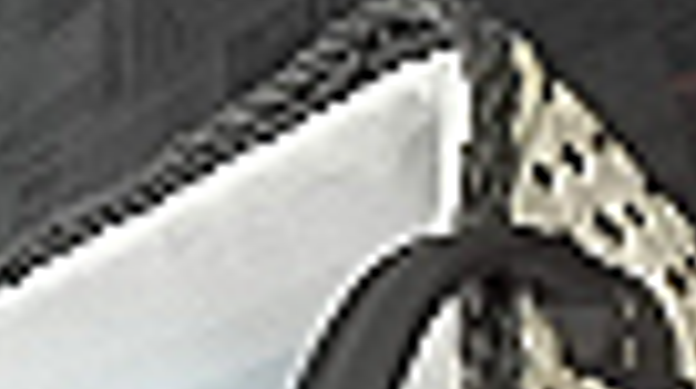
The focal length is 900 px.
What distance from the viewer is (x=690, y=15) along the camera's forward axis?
3.322 ft

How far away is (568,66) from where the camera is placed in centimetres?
108.1

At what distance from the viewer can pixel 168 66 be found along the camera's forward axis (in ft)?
5.13

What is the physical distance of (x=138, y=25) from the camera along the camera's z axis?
1.66m

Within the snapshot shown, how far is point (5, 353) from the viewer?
379 mm

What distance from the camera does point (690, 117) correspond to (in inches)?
38.66

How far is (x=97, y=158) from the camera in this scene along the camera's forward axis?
1632mm

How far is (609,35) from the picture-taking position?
1.06 meters
